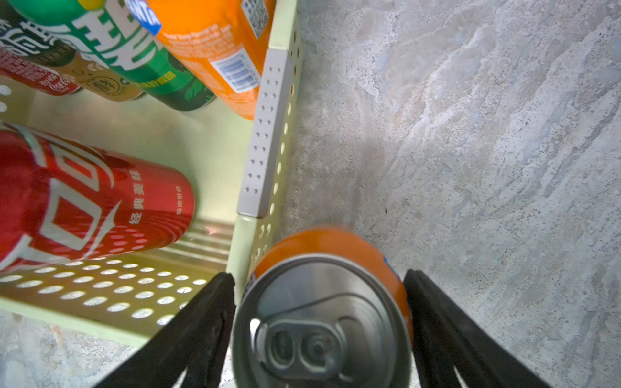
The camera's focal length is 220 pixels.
forward gap from the gripper tips along the gripper's axis to the basket near 266,134:
5.4 centimeters
the orange can near 322,322 left/right from fingers:
0.2 centimeters to the right
lateral correction for the basket near 266,134:
left
